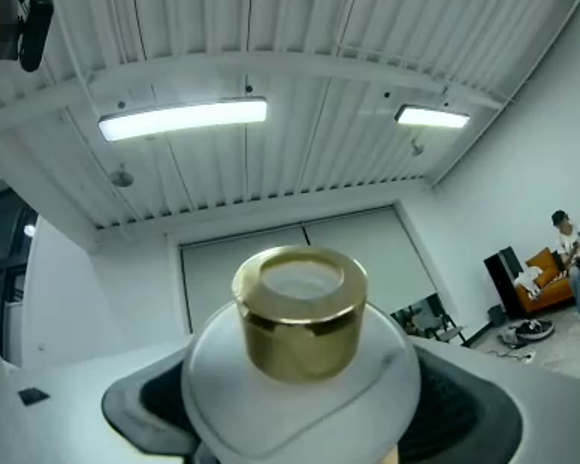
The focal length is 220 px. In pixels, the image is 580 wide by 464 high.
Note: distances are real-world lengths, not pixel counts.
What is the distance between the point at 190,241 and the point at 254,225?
0.918 metres

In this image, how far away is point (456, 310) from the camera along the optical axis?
2.835 metres

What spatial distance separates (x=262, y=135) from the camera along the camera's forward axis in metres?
2.170

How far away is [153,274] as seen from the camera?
2605 millimetres

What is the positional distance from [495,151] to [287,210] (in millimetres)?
3431

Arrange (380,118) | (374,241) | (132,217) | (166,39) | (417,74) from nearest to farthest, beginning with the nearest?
1. (166,39)
2. (417,74)
3. (380,118)
4. (132,217)
5. (374,241)

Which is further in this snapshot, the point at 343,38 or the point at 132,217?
the point at 132,217

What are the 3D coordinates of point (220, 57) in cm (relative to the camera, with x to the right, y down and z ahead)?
(-51.0, -122.5, 131.4)

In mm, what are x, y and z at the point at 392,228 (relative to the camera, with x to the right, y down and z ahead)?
(1749, -55, 3618)

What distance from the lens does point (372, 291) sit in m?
3.059

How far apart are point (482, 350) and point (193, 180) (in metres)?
4.184

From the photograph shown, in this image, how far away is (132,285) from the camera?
8.207 ft

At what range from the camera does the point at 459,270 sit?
3148mm

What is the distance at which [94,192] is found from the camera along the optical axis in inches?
82.87

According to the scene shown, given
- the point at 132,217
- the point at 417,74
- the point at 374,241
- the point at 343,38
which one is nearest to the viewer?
the point at 343,38

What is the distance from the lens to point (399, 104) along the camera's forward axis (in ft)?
7.166

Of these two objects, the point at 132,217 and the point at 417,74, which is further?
the point at 132,217

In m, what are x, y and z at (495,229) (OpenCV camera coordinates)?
(3.374, -0.002, 2.882)

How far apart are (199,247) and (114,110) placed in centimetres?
199.7

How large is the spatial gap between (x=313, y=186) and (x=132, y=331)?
3043mm

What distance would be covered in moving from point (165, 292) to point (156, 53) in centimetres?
246.4

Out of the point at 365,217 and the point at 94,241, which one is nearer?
the point at 94,241

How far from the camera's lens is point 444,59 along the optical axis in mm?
1677
